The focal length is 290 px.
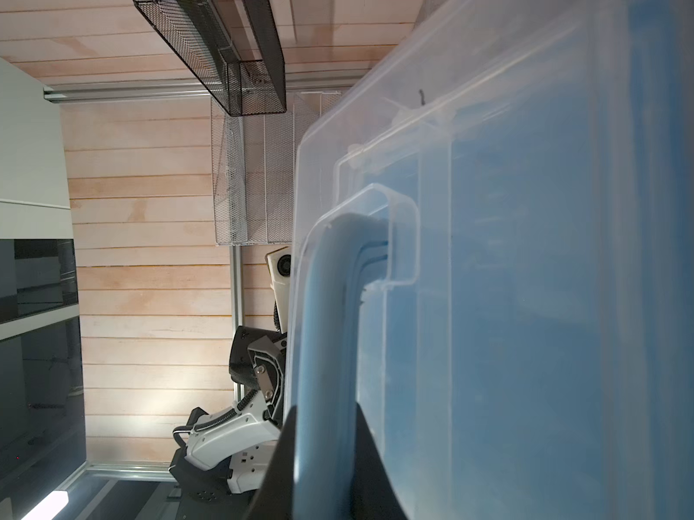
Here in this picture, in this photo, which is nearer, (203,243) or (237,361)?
(237,361)

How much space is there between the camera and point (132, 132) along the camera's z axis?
733 mm

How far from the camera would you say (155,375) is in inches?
30.78

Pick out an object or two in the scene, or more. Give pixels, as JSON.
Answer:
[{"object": "raised blue handle", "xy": [325, 315]}]

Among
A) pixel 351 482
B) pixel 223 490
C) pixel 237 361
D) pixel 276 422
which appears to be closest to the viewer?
pixel 351 482

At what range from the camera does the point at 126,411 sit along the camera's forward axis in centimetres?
78.4

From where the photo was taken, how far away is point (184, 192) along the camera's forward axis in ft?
2.477

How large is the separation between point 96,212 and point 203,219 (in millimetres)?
306

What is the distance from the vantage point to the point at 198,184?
75.6 cm

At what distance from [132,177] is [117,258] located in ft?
0.714

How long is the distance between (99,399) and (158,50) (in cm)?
89.2

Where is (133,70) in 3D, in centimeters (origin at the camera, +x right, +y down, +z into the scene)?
(-53.0, -44.2, 66.0)

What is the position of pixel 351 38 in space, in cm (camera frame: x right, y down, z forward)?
(0.5, -44.4, 61.9)

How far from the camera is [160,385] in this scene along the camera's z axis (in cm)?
78.4

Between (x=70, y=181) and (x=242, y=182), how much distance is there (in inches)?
20.03

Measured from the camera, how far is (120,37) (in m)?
0.552

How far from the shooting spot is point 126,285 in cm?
76.2

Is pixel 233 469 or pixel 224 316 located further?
pixel 224 316
